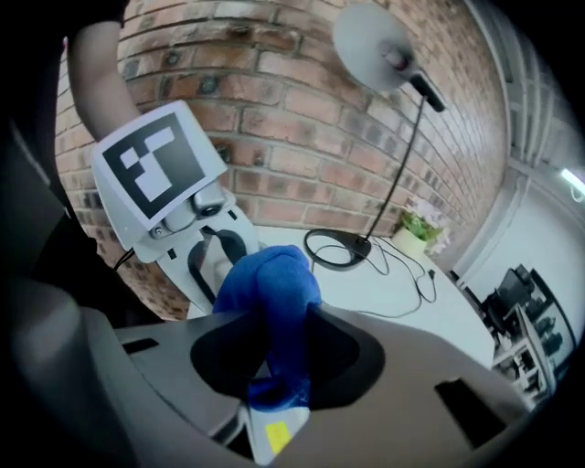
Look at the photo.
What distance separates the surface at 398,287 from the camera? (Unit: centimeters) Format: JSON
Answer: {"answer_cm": 27.0}
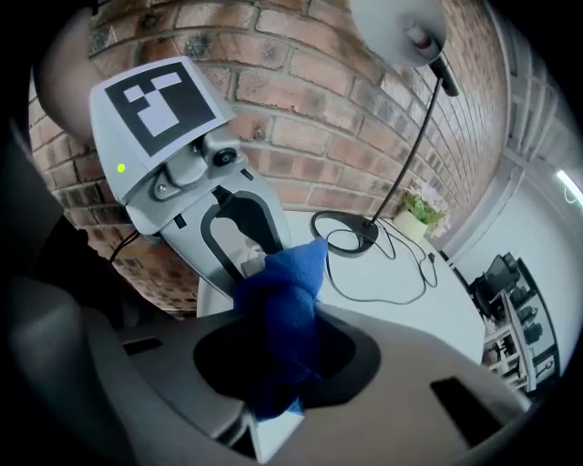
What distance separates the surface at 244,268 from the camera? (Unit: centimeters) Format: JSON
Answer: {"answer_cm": 13.7}
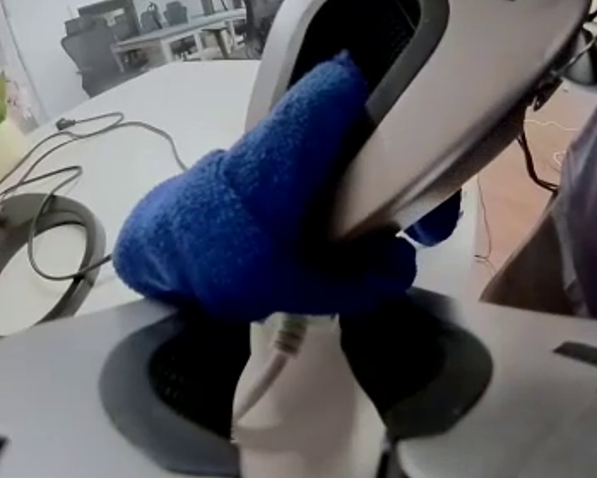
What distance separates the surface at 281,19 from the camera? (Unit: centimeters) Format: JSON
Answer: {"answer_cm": 8.6}
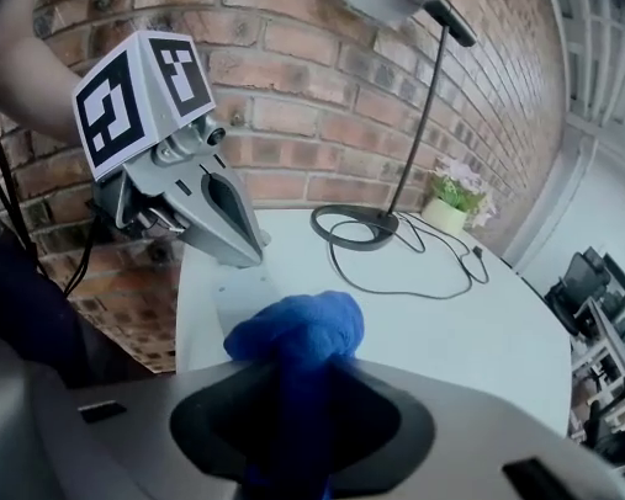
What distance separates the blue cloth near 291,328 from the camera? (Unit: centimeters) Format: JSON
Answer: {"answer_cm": 10.2}
